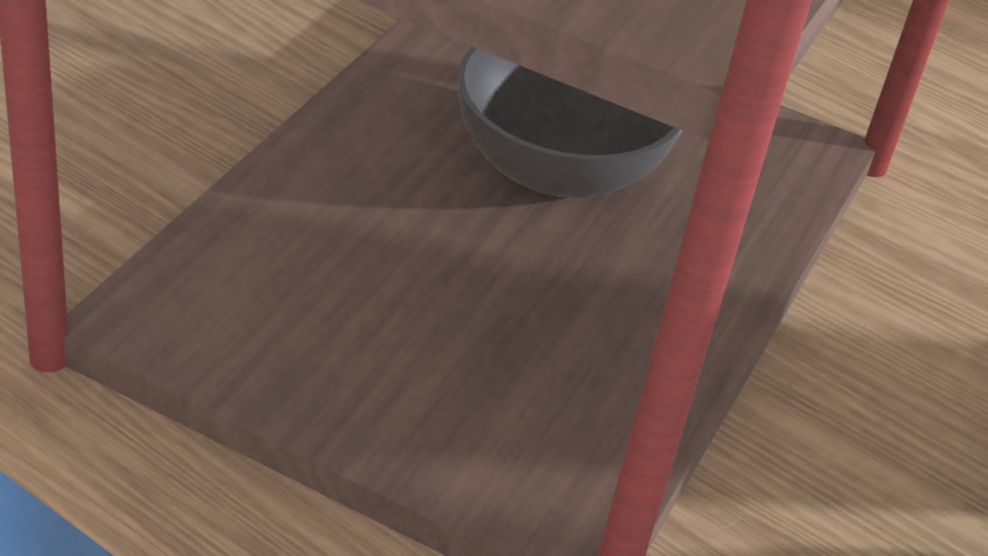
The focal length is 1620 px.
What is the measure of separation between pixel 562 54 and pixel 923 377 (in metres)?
0.332

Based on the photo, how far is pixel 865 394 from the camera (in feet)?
2.316

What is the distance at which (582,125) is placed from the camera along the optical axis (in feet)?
2.600

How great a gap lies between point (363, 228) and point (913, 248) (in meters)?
0.269

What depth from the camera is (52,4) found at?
0.848 metres

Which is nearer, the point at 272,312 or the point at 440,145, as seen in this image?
the point at 272,312

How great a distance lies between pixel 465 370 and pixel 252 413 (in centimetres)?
8.9

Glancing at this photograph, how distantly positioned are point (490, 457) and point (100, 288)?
17.9 cm

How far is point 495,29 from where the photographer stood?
0.462 metres

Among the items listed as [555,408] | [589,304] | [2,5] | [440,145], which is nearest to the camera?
[2,5]

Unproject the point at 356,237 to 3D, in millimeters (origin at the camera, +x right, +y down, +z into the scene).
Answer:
(-61, -18, 717)

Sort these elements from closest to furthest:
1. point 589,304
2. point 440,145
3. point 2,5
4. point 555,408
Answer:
point 2,5 → point 555,408 → point 589,304 → point 440,145

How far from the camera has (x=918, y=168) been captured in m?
0.836

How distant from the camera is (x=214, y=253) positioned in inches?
27.45

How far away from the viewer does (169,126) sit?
0.784 m

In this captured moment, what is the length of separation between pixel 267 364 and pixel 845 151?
0.326m

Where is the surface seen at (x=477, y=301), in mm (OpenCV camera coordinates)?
(-7, 10, 696)

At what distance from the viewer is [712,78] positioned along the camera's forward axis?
1.456ft

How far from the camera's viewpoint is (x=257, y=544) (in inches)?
23.81

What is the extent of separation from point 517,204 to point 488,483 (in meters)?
0.171

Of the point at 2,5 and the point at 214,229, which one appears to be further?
the point at 214,229

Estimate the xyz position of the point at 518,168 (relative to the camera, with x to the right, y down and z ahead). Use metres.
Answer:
(0.011, -0.049, 0.721)
